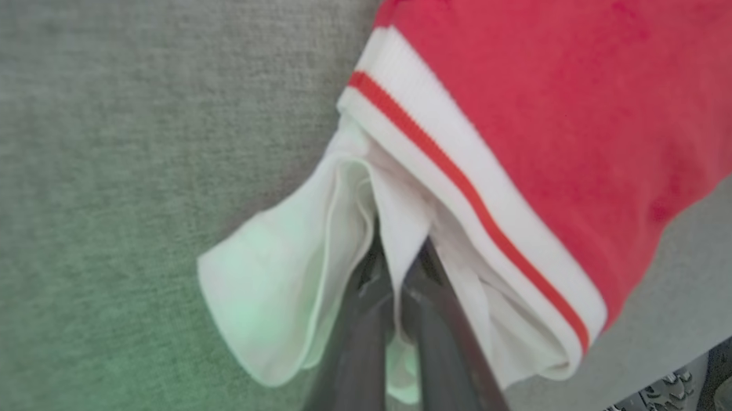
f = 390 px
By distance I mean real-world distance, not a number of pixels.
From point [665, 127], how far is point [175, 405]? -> ~14.8 cm
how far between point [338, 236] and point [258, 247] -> ~1.6 cm
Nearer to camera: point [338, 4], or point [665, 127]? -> point [338, 4]
